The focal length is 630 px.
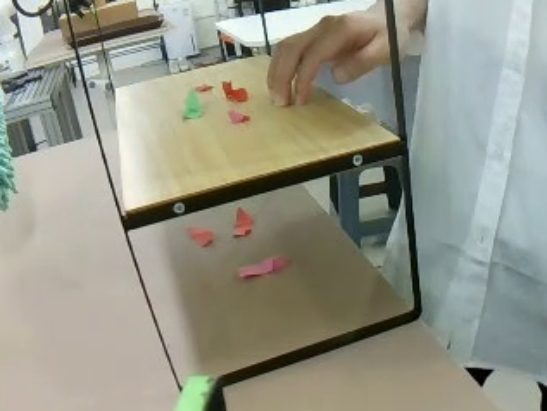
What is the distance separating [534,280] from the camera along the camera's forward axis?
0.50 metres

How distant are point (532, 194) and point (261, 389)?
0.27 metres

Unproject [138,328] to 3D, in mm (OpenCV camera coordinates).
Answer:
(-129, 115, 571)

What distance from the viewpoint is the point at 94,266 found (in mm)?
694

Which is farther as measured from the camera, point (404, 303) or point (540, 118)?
point (404, 303)

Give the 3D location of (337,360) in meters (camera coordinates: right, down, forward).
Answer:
(0.049, 0.123, 0.481)

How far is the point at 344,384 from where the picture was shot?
456 millimetres

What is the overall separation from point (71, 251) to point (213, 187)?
390 mm

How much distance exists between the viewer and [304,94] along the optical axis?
552mm

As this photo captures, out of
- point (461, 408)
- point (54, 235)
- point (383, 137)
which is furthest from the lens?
point (54, 235)

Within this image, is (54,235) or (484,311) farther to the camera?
(54,235)

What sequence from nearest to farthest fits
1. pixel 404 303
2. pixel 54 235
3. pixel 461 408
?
pixel 461 408
pixel 404 303
pixel 54 235

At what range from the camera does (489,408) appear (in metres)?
0.40

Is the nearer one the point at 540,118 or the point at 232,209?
the point at 540,118

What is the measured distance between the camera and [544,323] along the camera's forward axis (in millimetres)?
506

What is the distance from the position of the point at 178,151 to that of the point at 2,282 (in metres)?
0.35

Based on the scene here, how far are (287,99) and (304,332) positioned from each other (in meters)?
0.21

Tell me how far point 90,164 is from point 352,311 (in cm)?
64.0

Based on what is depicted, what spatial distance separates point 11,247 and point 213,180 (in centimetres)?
47.6

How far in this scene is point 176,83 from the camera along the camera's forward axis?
0.72m

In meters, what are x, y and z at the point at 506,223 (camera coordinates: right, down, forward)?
(0.198, 0.016, 0.503)

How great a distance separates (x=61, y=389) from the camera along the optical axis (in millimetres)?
505

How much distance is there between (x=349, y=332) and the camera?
1.628ft
